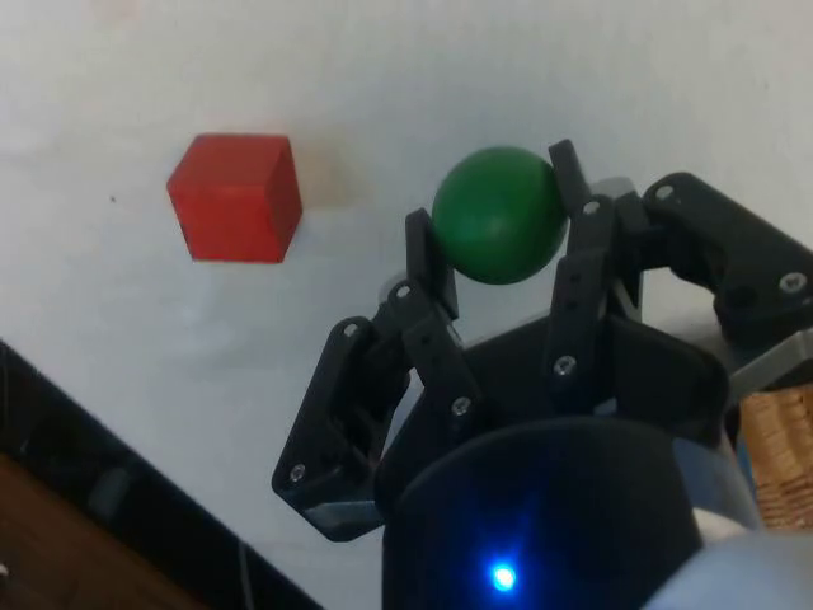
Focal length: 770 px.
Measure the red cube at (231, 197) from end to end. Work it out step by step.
True size ≈ 7.1 cm
Edge pixels: (170, 195), (299, 200)
Size in pixels = √((299 − 170)² + (200 − 195)²) = 129 px
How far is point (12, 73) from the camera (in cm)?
40.1
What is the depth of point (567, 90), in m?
0.366
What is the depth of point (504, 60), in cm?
36.0
